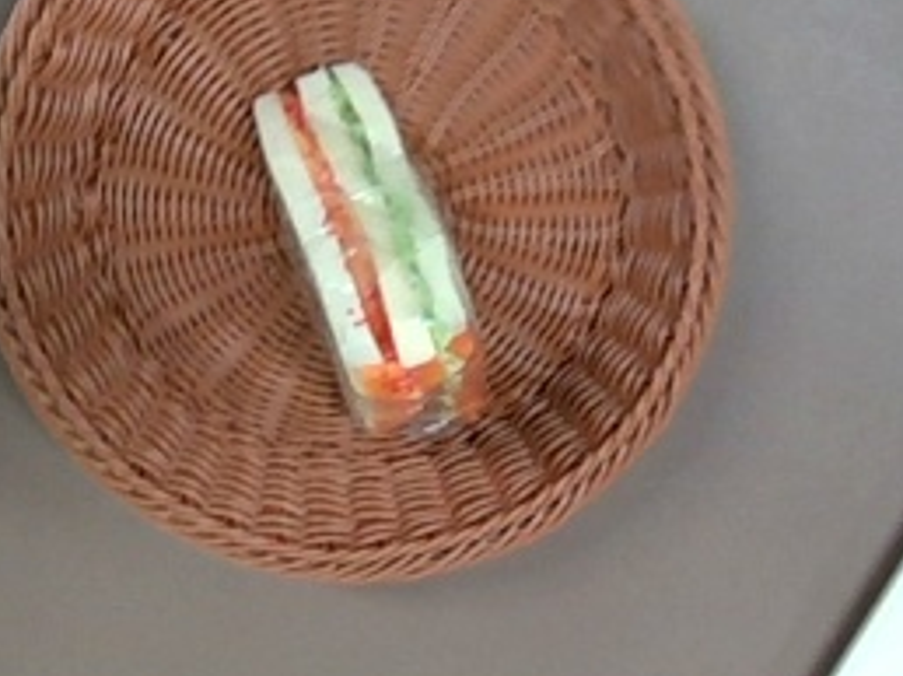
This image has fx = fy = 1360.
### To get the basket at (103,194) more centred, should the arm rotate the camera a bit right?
no

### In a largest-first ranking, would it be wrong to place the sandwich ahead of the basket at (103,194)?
yes

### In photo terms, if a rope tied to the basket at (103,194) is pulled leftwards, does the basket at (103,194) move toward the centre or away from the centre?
away from the centre

